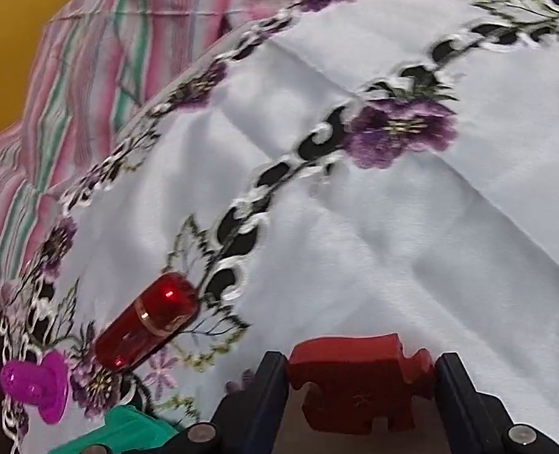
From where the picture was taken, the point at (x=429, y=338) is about 12.7 centimeters away.
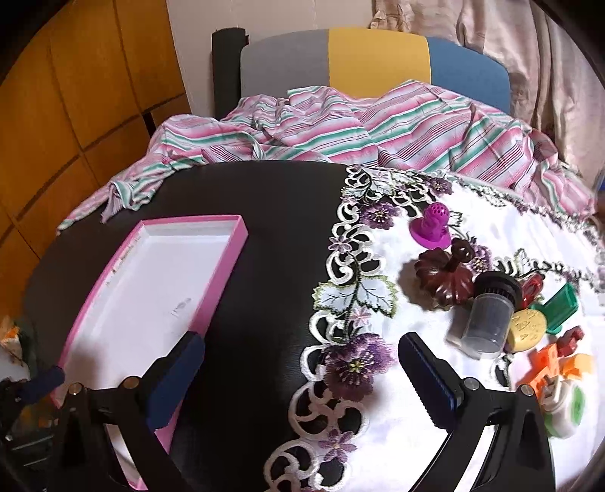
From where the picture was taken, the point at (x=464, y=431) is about 4.1 centimeters away.
